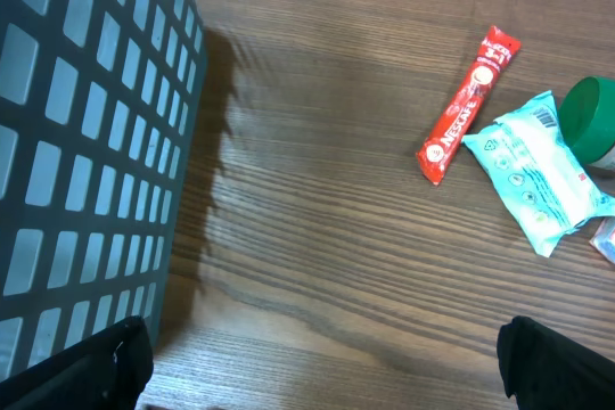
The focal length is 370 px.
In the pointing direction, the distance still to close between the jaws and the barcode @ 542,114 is 233mm.
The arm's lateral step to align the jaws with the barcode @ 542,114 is 175mm right.
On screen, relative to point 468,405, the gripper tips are higher.
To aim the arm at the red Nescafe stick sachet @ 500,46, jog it 155mm right and 55mm up.
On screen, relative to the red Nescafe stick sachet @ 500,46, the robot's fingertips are lower.
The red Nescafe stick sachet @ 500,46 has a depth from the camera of 334mm.
